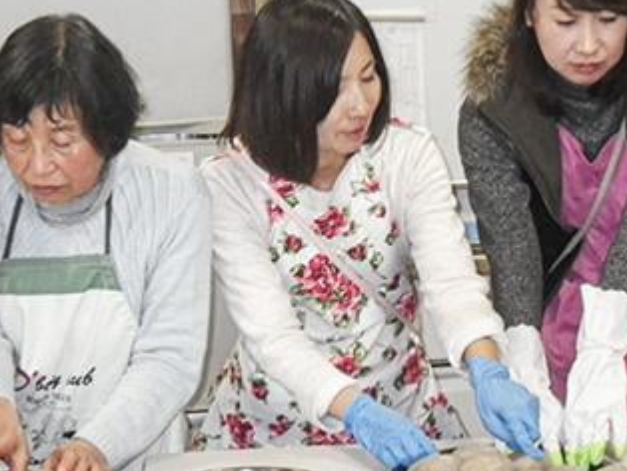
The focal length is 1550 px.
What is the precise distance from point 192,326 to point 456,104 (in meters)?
1.66

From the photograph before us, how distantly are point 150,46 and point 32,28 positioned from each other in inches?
58.2

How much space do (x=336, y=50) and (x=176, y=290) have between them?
0.33m

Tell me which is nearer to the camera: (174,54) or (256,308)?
(256,308)

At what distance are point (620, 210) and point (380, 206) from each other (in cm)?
31

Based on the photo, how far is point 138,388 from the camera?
5.74 ft

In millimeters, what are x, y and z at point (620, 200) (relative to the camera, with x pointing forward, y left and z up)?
(1957, -388, 44)

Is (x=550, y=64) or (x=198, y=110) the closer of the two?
(x=550, y=64)

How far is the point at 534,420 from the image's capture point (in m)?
1.72

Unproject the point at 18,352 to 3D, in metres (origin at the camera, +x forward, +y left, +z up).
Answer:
(1.83, 0.35, -0.14)

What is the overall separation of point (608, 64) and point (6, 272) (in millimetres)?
756

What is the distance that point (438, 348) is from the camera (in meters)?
3.18

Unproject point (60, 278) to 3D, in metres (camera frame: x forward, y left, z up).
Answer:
(1.80, 0.29, -0.05)

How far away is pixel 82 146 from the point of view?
66.3 inches

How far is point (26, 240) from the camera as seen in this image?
1812 millimetres

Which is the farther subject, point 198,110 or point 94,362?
point 198,110

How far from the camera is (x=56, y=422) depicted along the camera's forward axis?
1843 millimetres

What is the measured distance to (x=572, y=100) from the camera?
193 centimetres

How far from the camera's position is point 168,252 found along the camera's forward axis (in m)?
1.81

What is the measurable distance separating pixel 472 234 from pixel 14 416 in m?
1.74

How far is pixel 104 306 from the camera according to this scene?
5.93ft
